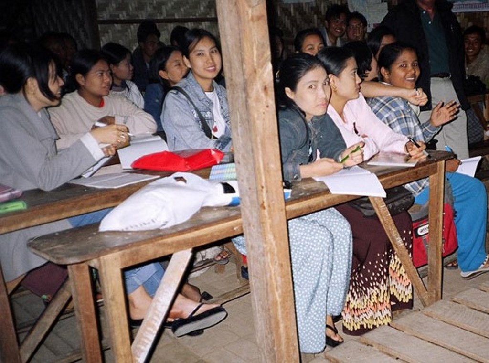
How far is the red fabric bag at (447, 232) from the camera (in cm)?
280.3
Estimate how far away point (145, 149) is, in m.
2.703
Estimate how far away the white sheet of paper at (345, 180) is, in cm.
210.9
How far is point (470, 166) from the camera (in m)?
3.084
